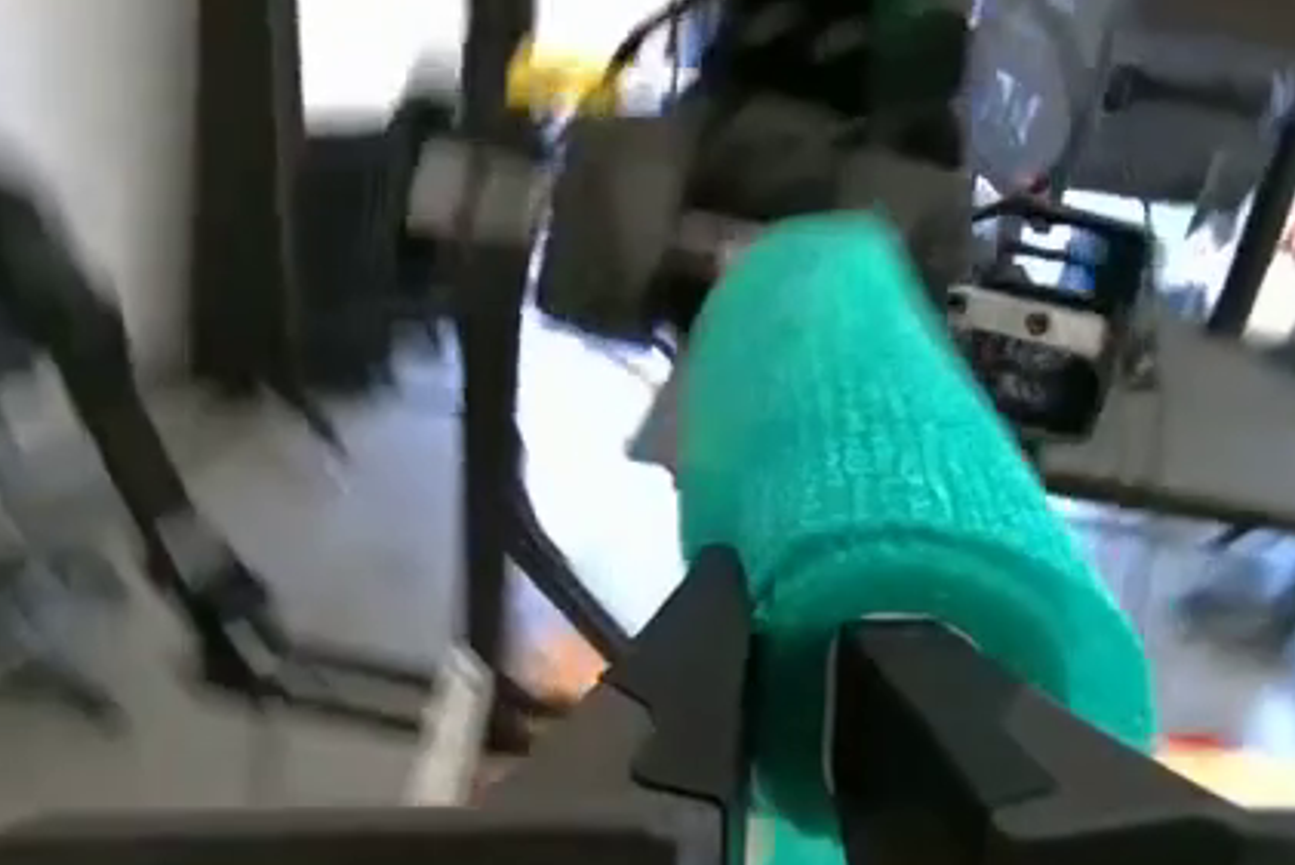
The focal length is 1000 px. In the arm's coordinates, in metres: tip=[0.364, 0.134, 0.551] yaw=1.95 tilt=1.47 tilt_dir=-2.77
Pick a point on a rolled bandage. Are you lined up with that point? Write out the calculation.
Rolled bandage: pixel (776, 589)
Going straight down, the gripper lands at: (791, 595)
Error right in the picture ≈ -0.004 m
Error up in the picture ≈ -0.015 m
Picture right, in the arm's axes = (cos(yaw), sin(yaw)) = (cos(1.95), sin(1.95)) = (-0.370, 0.929)
Picture up, in the arm's axes = (-sin(yaw), cos(yaw)) = (-0.929, -0.370)
Move = error right × picture right + error up × picture up = -0.004 × (-0.370, 0.929) + (-0.015) × (-0.929, -0.370) = (0.015, 0.002) m
Target = tip + move = (0.364, 0.134) + (0.015, 0.002) = (0.379, 0.136) m
Distance to move = √(0.015² + 0.002²) = 0.015 m
Lined up (within 0.02 m)? 0.015 < 0.02, so yes
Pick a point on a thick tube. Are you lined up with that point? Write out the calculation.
Thick tube: pixel (878, 441)
Going straight down, the gripper lands at: (791, 595)
Error right in the picture ≈ 0.007 m
Error up in the picture ≈ 0.001 m
Picture right, in the arm's axes = (cos(yaw), sin(yaw)) = (cos(1.95), sin(1.95)) = (-0.370, 0.929)
Picture up, in the arm's axes = (-sin(yaw), cos(yaw)) = (-0.929, -0.370)
Move = error right × picture right + error up × picture up = 0.007 × (-0.370, 0.929) + 0.001 × (-0.929, -0.370) = (-0.004, 0.006) m
Target = tip + move = (0.364, 0.134) + (-0.004, 0.006) = (0.360, 0.140) m
Distance to move = √((-0.004)² + 0.006²) = 0.007 m
Lined up (within 0.02 m)? 0.007 < 0.02, so yes
